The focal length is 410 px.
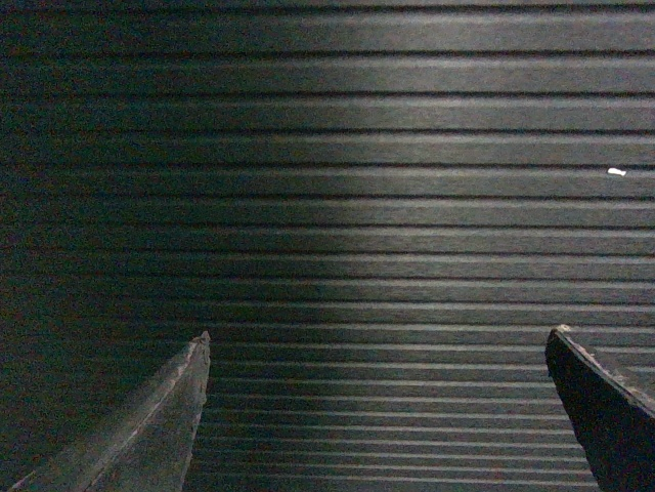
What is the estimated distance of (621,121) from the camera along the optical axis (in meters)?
0.248

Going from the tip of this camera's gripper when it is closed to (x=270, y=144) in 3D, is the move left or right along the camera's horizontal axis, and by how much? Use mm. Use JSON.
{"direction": "left", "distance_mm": 50}

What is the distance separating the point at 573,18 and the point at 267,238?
22.5cm

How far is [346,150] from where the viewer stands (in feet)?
0.851

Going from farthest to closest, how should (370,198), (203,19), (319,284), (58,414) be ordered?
(58,414)
(319,284)
(370,198)
(203,19)

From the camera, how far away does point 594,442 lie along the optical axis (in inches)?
3.19

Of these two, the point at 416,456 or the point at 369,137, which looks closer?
the point at 369,137

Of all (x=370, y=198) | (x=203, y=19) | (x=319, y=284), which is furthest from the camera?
(x=319, y=284)

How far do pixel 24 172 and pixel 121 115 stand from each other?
83 mm

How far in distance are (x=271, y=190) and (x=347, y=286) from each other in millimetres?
94

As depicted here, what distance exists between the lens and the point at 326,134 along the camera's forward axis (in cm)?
25.6

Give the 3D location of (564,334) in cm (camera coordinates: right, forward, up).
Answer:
(5.4, 9.5, -1.9)

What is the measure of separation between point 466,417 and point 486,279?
158 millimetres

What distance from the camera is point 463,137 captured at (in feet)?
0.835

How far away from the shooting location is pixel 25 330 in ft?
1.098

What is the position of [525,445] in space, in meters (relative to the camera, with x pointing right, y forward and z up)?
(0.189, 0.404, -0.190)

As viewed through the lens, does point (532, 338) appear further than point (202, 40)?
Yes

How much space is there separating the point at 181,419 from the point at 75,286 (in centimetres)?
28.5

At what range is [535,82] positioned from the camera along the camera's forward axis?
0.239 meters

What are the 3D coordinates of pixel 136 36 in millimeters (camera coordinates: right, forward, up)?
(-112, 231, 124)

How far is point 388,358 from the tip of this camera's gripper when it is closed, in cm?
26.0

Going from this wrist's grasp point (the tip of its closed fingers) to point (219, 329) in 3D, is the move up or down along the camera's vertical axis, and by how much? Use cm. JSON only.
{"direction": "down", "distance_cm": 3.9}

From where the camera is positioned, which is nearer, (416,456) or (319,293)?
(319,293)

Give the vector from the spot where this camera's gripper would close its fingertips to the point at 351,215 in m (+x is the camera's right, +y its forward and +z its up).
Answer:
(0.002, 0.181, 0.049)

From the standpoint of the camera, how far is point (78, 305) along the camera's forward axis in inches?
12.72

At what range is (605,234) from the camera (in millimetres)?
289

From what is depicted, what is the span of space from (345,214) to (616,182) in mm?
181
